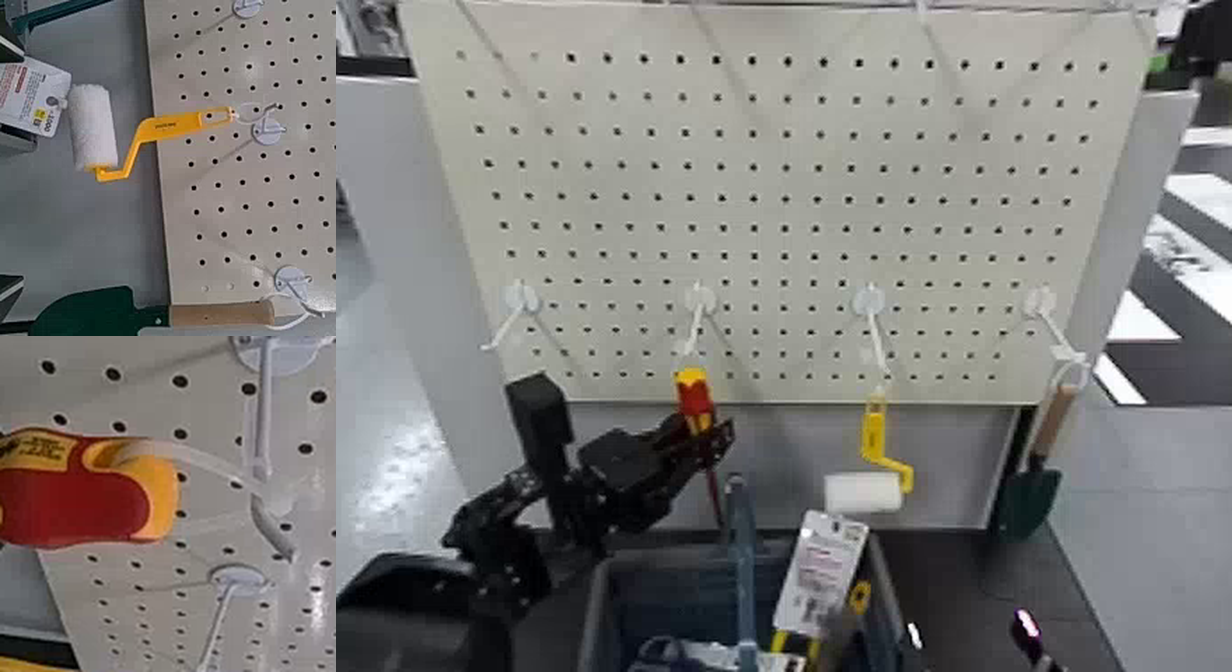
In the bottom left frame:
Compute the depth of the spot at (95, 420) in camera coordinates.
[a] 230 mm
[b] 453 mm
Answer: a
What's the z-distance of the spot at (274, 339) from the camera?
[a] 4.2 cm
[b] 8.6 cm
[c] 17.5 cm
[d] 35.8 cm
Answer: c
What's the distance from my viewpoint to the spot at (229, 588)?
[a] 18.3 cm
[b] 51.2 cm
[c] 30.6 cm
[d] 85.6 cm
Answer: c
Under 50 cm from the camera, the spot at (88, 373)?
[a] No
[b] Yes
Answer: b
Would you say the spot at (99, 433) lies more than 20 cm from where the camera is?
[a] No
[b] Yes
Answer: b
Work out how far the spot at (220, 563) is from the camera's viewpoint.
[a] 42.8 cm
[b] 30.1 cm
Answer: b
